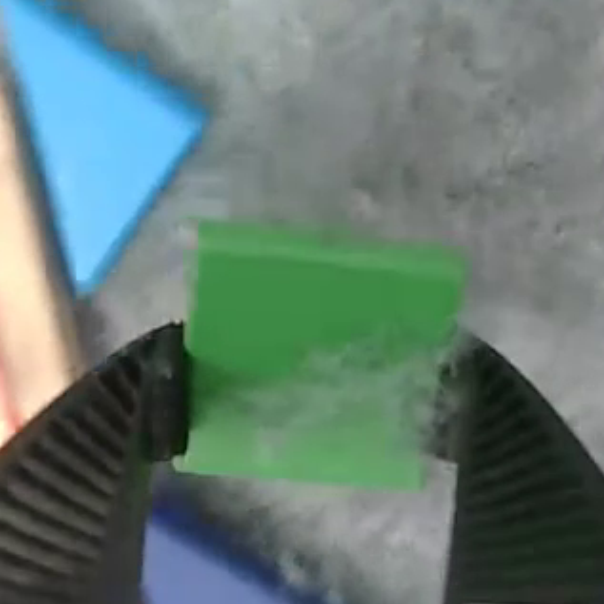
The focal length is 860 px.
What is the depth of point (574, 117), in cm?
13.8
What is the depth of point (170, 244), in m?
0.147
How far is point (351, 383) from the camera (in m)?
0.125
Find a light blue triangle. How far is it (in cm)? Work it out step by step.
Position in the image: (101, 134)
Endpoints: (31, 140), (184, 93)
Span in the image = √((184 − 31)² + (140 − 93)²) = 160 px
Actual span ≈ 2.5 cm
Depth = focal length × actual span ÷ span in the image = 860 × 2.5 ÷ 160 = 13.4 cm
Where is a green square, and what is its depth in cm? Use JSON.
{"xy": [319, 315], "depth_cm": 12.3}
